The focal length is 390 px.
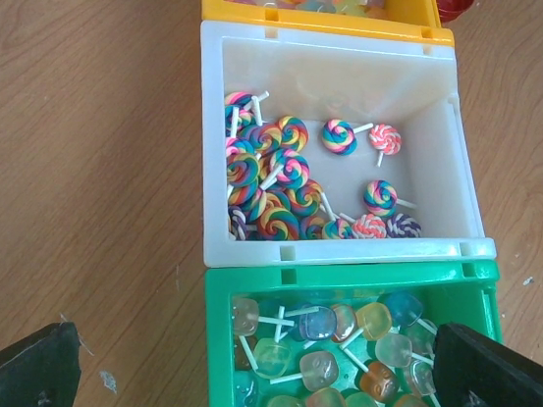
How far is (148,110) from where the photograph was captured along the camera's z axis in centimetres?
25.0

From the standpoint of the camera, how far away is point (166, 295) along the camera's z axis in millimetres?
222

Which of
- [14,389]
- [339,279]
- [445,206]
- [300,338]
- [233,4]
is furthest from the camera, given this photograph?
[445,206]

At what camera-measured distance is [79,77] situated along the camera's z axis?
24.5 cm

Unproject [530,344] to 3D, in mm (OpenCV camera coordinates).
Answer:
(182, 99, 273)

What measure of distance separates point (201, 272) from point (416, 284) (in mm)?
121

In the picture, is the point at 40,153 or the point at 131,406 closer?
the point at 131,406

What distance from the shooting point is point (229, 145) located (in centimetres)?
23.1

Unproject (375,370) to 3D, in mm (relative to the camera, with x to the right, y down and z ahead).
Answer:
(63, 102, 234)

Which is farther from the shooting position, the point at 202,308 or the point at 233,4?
the point at 202,308

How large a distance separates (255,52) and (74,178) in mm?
131

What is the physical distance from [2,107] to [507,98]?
1.246 ft

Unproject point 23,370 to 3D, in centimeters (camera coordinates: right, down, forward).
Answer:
(-4.8, 3.2, 7.1)

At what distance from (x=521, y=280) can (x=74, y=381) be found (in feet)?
0.99

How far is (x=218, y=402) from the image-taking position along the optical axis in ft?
0.47

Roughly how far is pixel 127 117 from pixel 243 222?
10.6 centimetres

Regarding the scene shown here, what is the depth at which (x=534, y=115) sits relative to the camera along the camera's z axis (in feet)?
1.10

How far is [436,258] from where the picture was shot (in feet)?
0.60

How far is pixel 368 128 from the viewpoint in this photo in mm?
284

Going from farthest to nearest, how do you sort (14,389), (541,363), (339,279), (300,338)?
(541,363), (300,338), (339,279), (14,389)

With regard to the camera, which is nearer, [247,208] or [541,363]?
[247,208]

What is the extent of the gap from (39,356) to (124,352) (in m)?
0.15

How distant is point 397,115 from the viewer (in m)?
0.28
